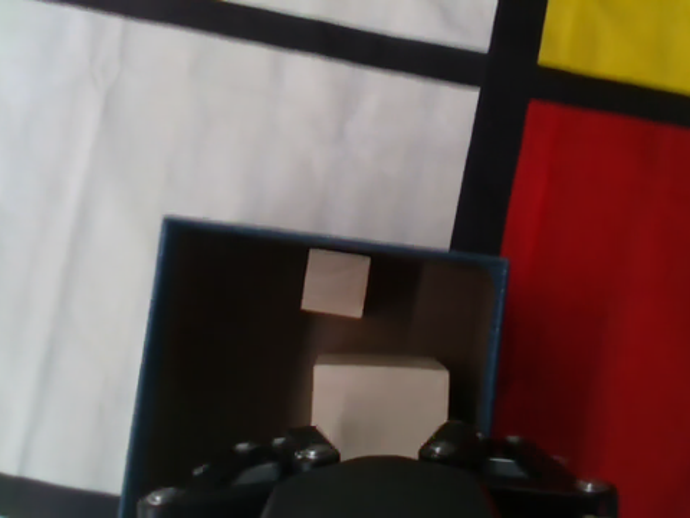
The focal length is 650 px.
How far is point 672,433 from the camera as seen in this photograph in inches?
13.16

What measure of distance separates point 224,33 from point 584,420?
0.920ft

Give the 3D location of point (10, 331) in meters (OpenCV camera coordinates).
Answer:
(-0.170, 0.037, 0.346)

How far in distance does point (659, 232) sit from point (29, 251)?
33.2 cm

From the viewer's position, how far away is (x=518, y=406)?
1.105ft

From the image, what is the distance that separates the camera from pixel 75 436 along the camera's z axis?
0.341 m

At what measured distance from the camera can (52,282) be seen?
0.347m

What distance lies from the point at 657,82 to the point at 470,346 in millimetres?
178

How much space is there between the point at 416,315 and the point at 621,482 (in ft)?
0.454

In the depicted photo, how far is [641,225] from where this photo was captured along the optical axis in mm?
341

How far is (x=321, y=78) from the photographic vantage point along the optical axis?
1.150 ft

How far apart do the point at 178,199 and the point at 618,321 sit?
242mm

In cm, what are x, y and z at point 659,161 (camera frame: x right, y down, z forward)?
(17.1, -5.3, 34.3)

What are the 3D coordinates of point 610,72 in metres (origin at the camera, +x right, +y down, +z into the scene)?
(0.145, -0.102, 0.347)

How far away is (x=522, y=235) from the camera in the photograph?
0.342 meters

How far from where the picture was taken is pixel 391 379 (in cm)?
27.8

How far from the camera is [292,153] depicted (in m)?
0.349

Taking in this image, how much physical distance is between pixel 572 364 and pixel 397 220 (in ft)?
0.395
